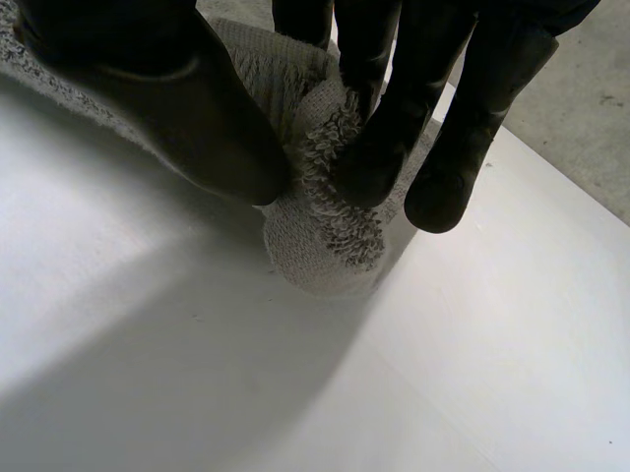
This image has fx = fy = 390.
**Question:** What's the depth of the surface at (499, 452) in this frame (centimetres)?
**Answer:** 17.6 cm

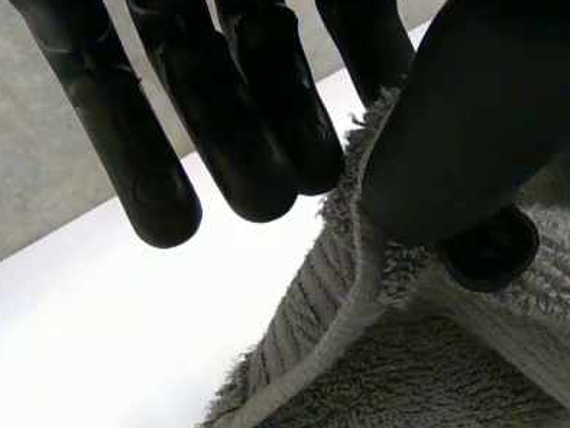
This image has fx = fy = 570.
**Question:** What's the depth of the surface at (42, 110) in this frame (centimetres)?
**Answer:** 59.9 cm

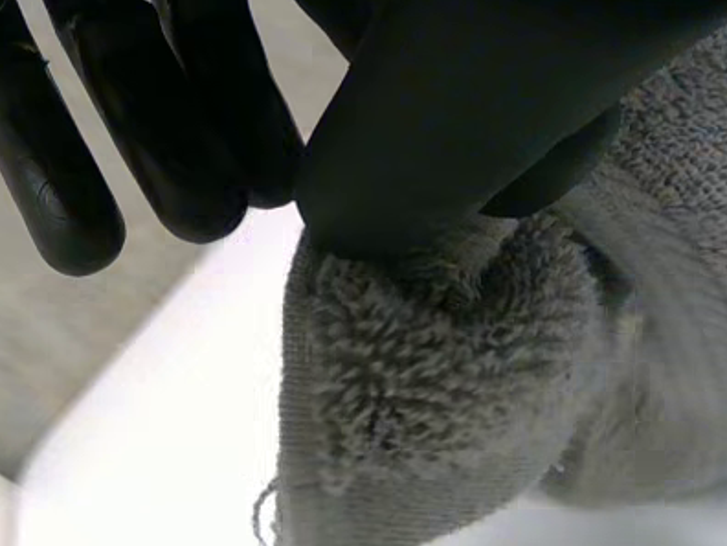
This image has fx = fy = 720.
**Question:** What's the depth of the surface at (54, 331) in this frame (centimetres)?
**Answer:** 68.3 cm

